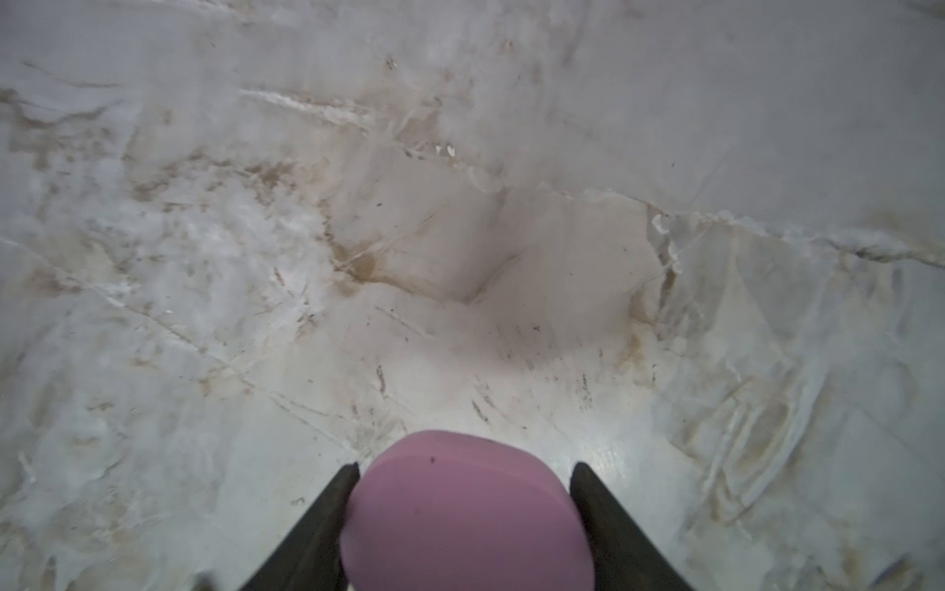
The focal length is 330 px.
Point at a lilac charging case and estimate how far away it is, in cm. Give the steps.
Position in the image: (464, 518)
Edge pixels: (347, 510), (577, 510)
Span in pixels = 577 - 347 = 230 px
Actual span: about 5.3 cm
Depth = focal length * actual span / span in pixels = 330 * 5.3 / 230 = 7.6 cm
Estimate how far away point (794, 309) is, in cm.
13.4
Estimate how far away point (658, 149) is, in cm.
13.8
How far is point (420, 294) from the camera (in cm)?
15.2
